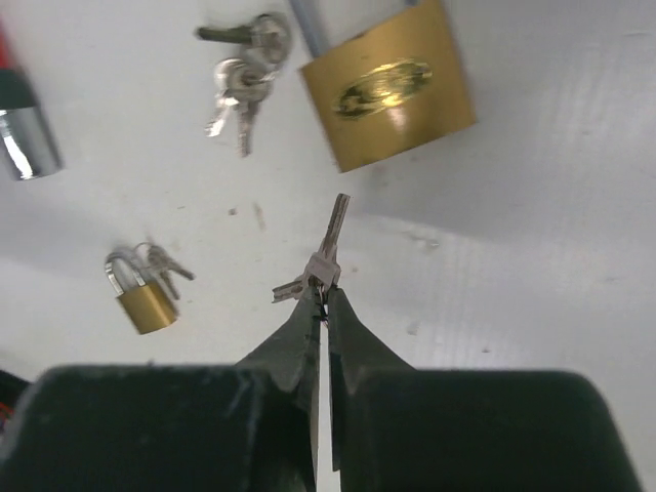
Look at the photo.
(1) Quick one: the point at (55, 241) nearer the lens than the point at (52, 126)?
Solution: no
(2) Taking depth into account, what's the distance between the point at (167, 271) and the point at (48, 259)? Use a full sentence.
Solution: Going straight from the point at (167, 271) to the point at (48, 259) covers 120 mm.
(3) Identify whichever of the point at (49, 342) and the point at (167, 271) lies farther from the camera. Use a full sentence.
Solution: Between the point at (49, 342) and the point at (167, 271), the more distant from the lens is the point at (49, 342).
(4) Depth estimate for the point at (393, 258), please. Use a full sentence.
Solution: The camera sees the point at (393, 258) at a depth of 189 mm.
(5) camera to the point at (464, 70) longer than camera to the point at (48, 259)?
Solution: no
